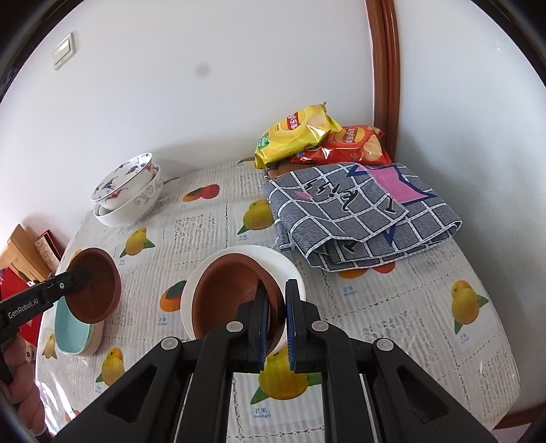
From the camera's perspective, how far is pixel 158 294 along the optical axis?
0.265 meters

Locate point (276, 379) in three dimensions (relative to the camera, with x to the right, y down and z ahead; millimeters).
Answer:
(-1, 151, 178)

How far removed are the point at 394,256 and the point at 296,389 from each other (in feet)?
0.659

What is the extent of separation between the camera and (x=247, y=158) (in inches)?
19.90

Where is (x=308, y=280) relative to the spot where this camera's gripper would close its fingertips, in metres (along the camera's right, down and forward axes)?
(0.037, 0.022, 0.124)

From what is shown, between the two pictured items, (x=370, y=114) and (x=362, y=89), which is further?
(x=370, y=114)

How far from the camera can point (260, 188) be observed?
1.320 ft

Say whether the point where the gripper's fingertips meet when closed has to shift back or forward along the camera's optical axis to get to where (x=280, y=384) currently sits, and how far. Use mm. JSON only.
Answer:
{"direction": "forward", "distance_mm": 45}

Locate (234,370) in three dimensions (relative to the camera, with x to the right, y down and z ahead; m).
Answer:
(-0.015, 0.049, 0.062)

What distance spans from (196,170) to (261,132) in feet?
0.652

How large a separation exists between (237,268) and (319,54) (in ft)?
1.741

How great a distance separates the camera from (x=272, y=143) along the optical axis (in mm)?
391

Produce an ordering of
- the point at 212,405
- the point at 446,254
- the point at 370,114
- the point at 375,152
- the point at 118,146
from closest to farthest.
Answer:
the point at 212,405 < the point at 446,254 < the point at 375,152 < the point at 118,146 < the point at 370,114

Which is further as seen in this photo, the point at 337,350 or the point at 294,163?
the point at 294,163

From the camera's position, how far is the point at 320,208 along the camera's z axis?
289 millimetres

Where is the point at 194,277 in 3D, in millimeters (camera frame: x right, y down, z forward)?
(-88, 47, 209)

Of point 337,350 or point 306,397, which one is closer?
point 337,350

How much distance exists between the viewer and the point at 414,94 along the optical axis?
34.9 cm

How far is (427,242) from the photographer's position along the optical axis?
0.788ft

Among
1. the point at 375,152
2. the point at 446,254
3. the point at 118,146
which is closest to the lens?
the point at 446,254

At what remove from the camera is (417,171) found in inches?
17.55

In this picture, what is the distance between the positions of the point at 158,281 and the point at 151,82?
45.0cm

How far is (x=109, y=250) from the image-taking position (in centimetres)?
34.5

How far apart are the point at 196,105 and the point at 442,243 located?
57.2 centimetres

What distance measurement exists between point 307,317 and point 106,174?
663mm

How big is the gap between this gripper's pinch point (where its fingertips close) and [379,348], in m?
0.078

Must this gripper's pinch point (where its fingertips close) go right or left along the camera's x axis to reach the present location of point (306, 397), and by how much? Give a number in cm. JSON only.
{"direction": "right", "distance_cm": 2.8}
